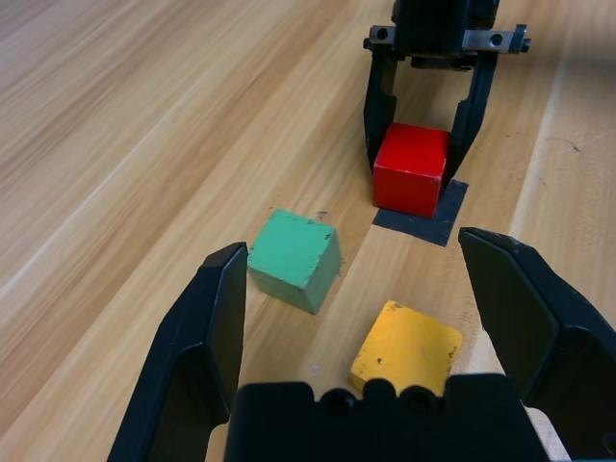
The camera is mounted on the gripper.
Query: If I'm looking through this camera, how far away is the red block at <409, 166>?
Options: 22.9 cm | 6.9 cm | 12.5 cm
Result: 22.9 cm
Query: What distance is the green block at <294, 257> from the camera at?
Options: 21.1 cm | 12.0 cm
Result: 21.1 cm
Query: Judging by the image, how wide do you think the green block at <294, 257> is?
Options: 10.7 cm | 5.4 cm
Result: 5.4 cm
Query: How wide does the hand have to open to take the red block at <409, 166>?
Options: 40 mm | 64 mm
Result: 40 mm
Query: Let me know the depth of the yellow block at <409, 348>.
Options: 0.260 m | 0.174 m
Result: 0.174 m
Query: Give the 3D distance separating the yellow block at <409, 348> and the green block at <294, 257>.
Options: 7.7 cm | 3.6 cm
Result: 7.7 cm
